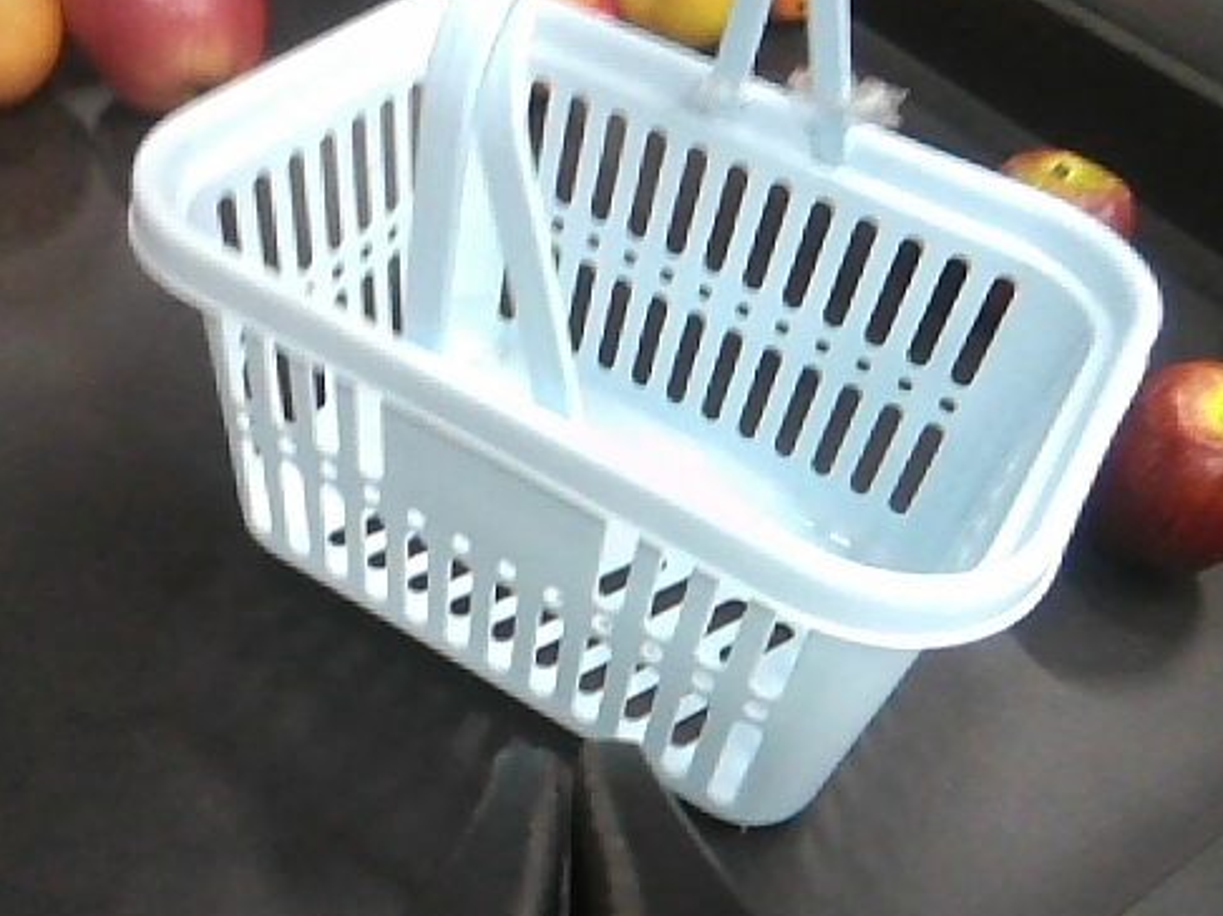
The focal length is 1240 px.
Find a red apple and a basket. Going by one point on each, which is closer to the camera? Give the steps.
Red apple: pixel (164, 31), depth ≈ 58.9 cm
Basket: pixel (690, 396), depth ≈ 50.5 cm
Depths: 50.5 < 58.9
Answer: basket
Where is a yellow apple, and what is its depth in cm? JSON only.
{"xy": [680, 3], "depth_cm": 71.9}
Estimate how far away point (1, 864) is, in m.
0.362
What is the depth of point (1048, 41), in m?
0.730
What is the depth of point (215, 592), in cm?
43.6
